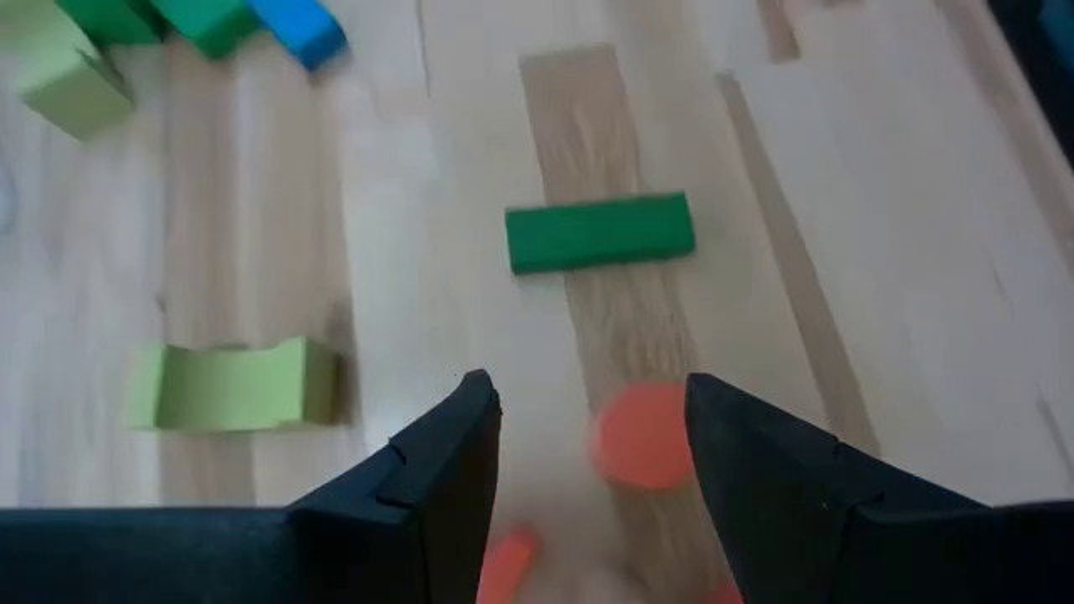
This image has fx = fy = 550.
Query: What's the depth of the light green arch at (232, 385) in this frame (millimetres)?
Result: 201 mm, roughly.
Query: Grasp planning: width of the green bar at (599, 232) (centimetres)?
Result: Maybe 3 cm.
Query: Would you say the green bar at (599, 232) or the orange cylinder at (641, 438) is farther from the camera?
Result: My answer is the green bar.
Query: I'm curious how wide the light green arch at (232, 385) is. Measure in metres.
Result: roughly 0.03 m
